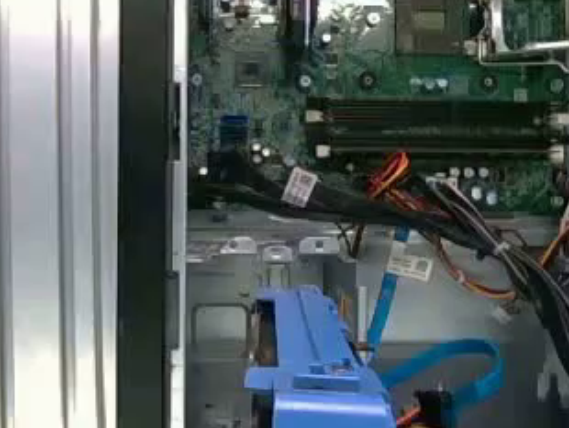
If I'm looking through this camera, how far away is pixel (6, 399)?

47 cm.

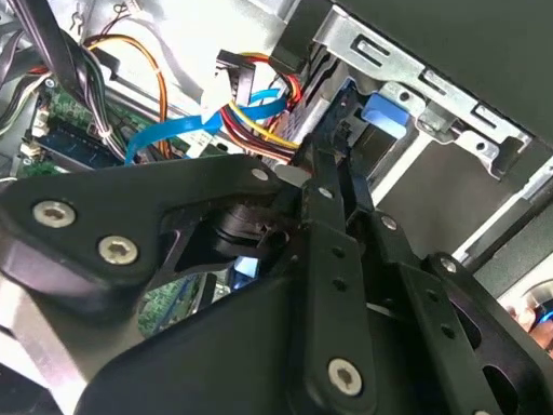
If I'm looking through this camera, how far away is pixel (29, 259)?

7 cm.

